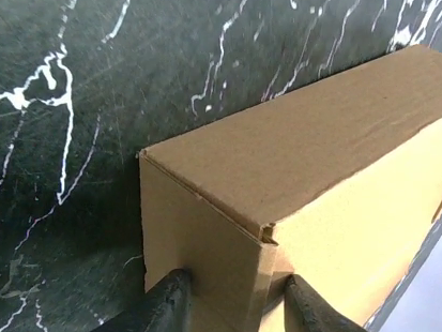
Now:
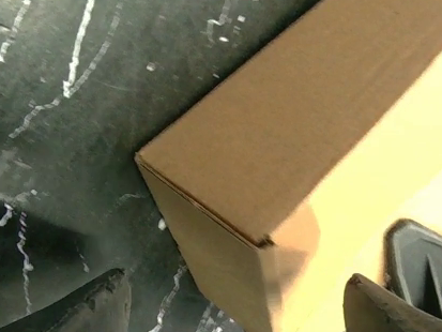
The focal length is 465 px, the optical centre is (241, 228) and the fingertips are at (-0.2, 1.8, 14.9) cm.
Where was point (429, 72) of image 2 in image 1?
[416, 137]
